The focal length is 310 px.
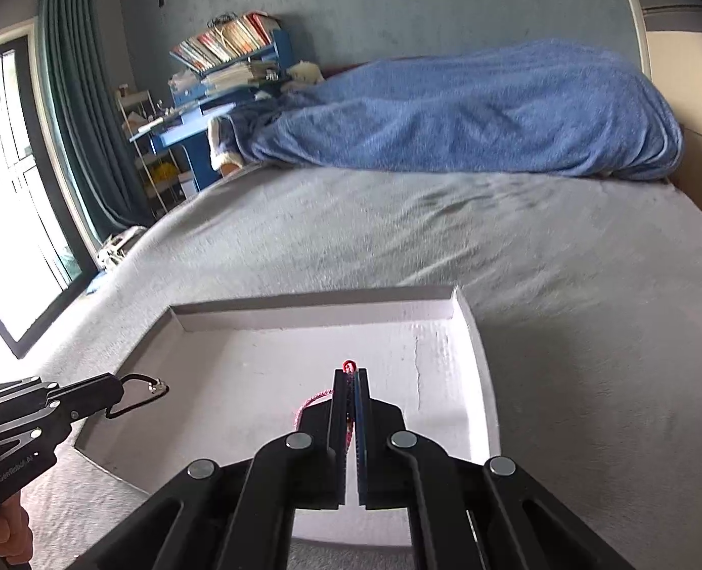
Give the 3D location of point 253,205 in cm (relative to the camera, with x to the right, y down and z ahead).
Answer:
(-21.4, -17.8, 65.2)

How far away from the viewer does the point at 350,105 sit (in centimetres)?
80.8

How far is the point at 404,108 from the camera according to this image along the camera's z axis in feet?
2.357

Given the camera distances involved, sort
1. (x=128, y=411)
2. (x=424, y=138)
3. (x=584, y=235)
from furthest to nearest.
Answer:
1. (x=424, y=138)
2. (x=584, y=235)
3. (x=128, y=411)

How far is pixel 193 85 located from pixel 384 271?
1781 mm

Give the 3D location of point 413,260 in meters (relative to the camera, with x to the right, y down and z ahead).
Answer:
(0.072, -0.028, 0.354)

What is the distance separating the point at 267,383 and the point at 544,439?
0.210 meters

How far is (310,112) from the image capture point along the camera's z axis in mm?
836

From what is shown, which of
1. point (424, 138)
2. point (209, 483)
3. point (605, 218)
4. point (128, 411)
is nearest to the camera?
point (209, 483)

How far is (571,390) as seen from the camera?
0.174 meters

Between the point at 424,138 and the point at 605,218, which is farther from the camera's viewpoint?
the point at 424,138

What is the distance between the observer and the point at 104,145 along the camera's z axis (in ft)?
4.433

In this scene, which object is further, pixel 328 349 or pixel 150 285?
pixel 150 285

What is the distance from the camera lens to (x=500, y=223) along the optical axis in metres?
0.398

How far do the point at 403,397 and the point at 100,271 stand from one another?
224.8 cm

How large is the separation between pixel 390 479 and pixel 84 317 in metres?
0.564

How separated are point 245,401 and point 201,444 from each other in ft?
0.166

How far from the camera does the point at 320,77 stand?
4.278ft

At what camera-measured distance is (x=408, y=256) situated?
36.4 centimetres

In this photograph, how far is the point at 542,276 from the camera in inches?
11.43

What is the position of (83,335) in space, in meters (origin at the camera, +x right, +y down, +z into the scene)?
(-0.410, 0.069, 0.342)

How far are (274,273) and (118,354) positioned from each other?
0.234m

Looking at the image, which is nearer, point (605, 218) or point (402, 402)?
point (402, 402)
